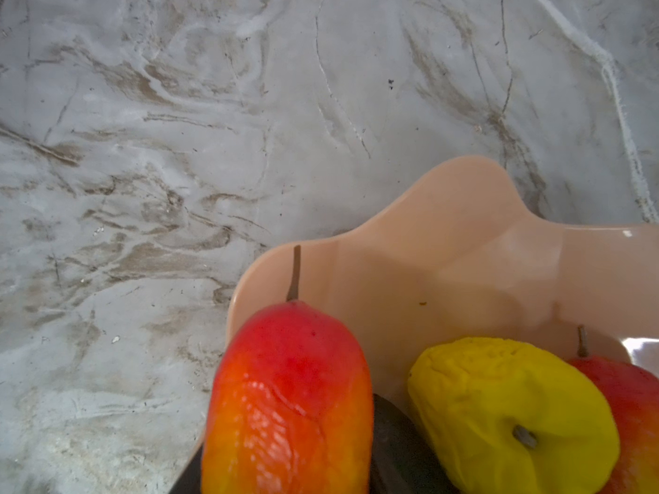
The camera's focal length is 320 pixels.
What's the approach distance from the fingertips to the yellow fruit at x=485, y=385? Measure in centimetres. 2
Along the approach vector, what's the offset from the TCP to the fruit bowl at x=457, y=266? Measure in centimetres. 8
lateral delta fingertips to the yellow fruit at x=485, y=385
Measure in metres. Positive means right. +0.07
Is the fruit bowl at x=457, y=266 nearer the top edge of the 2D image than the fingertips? yes
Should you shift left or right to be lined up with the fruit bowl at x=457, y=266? right
